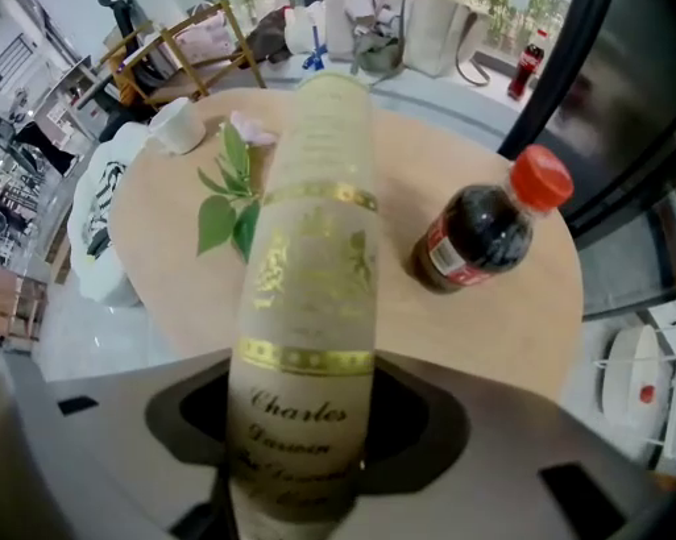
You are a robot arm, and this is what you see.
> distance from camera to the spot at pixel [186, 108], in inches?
That's 9.4 inches.
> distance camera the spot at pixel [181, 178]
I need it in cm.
28.6 centimetres from the camera.
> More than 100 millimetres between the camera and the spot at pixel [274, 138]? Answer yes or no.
Yes.
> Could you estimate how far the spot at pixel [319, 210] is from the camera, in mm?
I'd say 69 millimetres.
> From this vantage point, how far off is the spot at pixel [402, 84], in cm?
Around 49.0 centimetres.
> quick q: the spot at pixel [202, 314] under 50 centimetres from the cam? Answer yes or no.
Yes.
